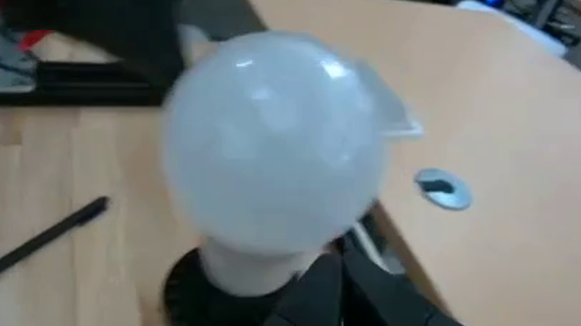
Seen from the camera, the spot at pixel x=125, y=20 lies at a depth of 150 millimeters.
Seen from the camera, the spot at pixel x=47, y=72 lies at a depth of 558 millimeters.
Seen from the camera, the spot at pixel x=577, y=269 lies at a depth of 509 millimeters.
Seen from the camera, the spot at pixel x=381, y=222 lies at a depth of 519 millimeters.
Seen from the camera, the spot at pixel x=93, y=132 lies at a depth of 525 millimeters.
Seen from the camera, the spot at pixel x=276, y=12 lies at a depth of 901 millimeters.
